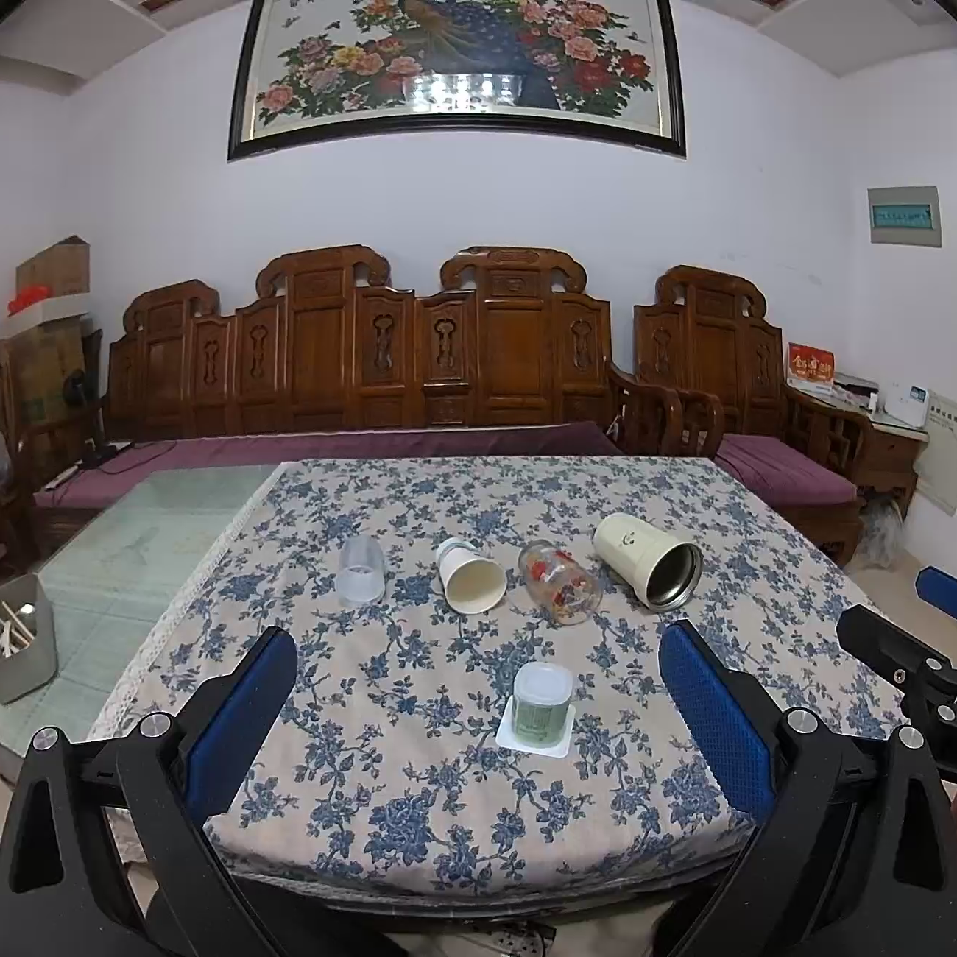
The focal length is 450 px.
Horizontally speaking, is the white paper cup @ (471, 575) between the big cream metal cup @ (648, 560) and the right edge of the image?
No
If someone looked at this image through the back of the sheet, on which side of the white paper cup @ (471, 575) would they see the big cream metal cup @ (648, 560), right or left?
Left
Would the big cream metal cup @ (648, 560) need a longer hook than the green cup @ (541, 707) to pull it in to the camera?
Yes
